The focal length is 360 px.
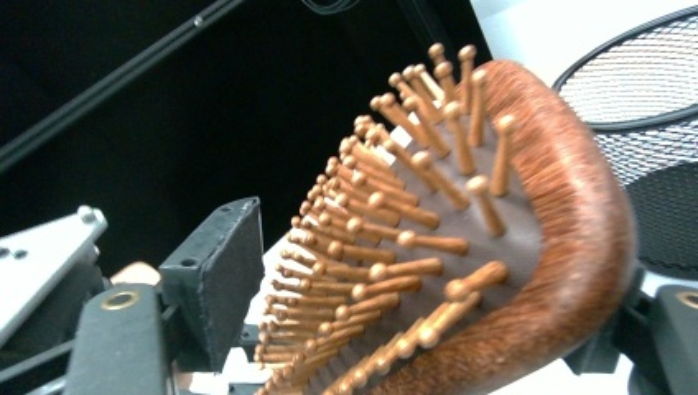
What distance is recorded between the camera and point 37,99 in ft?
3.12

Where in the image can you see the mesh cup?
(649, 124)

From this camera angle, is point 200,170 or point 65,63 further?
point 200,170

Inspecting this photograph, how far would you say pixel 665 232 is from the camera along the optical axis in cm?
16.5

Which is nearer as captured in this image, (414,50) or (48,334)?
(48,334)

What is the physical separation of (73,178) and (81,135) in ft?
0.41

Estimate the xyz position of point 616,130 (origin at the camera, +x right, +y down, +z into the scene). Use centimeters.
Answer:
(10.7, -2.6, 14.2)

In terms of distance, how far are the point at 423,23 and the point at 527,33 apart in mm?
440

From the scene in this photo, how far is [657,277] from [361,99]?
1349mm

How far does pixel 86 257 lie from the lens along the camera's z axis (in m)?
0.16

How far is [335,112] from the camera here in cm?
140.9

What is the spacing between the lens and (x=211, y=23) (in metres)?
1.10

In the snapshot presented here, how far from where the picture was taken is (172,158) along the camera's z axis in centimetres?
113.7

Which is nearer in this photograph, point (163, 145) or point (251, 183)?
point (163, 145)

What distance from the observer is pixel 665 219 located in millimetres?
161

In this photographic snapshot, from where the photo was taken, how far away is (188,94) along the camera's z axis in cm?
112.9

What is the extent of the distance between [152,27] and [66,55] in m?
0.23

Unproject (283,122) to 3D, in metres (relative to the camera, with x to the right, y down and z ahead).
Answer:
(-0.235, -0.274, 1.315)
